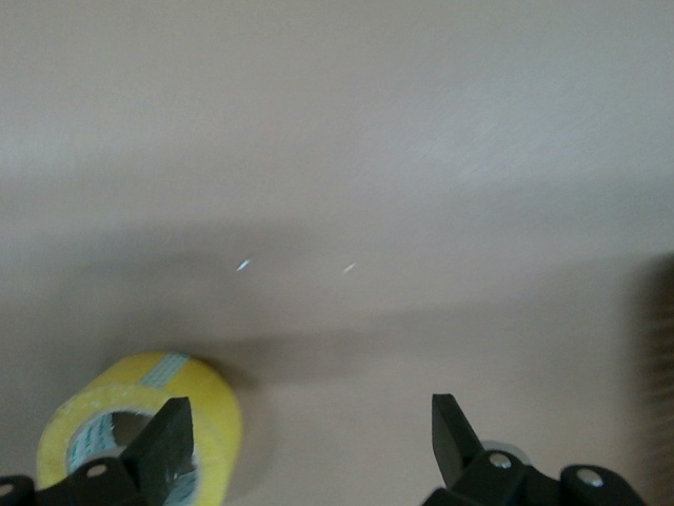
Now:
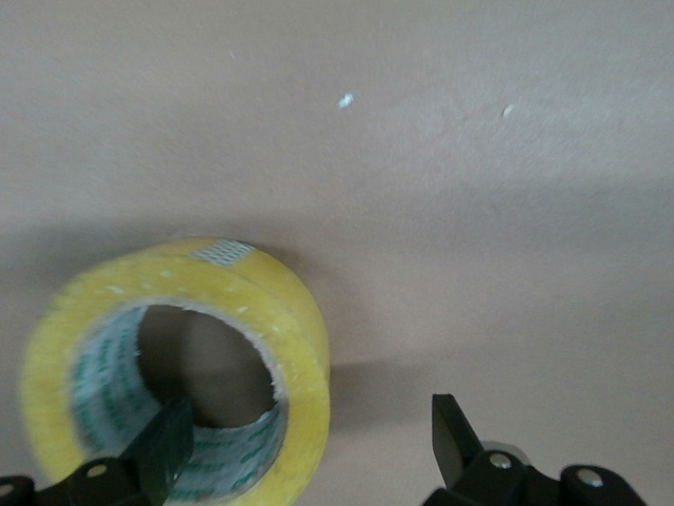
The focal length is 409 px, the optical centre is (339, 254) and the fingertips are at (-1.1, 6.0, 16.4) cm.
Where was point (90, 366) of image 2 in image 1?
[79, 445]
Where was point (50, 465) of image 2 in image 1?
out of view
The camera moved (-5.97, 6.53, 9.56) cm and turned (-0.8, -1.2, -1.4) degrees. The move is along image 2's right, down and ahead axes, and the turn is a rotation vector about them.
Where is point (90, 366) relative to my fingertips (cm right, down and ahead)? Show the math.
Same point in image 1: (79, 445)
Lens distortion: small
Without the rotation = (79, 445) rotated by (0.8, 1.2, 1.4) degrees = (88, 430)
Disparity in y = 430 - 366 = 64 px
Pixels from centre = 430 - 254 = 176 px
Depth = (focal length · move down - pixels from centre · move ahead) / disparity = (409 · 6.53 - 176 · 9.56) / 64 = (2670.77 - 1682.56) / 64 = 988.21 / 64 = 15.4 cm
Right of the camera ≈ -9.5 cm
Down from the camera ≈ 4.3 cm
Offset = (right, down, depth) - fingertips = (-9.5, 4.3, 15.4) - (-1.1, 6.0, 16.4) = (-8.4, -1.7, -1.0) cm
Would closing now pinch that exact spot? no
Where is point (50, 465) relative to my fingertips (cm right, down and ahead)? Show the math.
Same point in image 1: out of view, so can't triangulate
Depth ≈ 14.6 cm
Right of the camera ≈ -10.5 cm
Down from the camera ≈ 7.6 cm
Offset = (right, down, depth) - fingertips = (-10.5, 7.6, 14.6) - (-1.1, 6.0, 16.4) = (-9.4, 1.6, -1.8) cm
Would closing now pinch that exact spot? no
